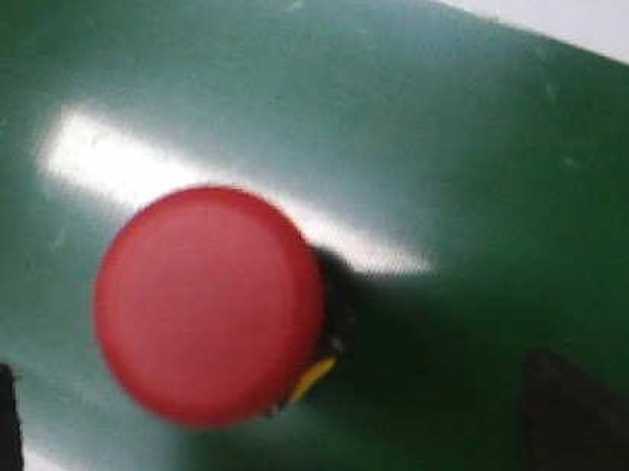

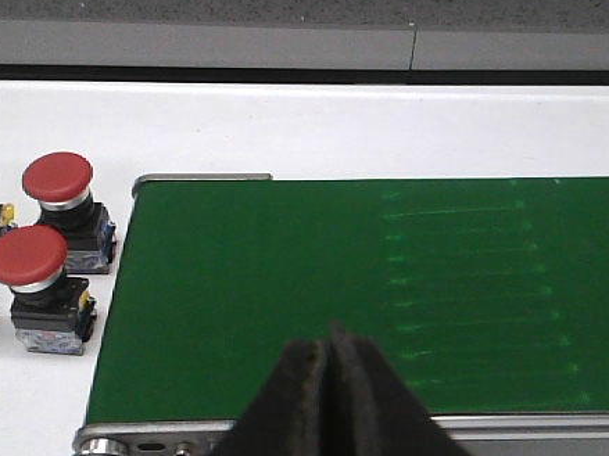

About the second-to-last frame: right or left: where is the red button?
Left.
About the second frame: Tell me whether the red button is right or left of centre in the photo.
Left.
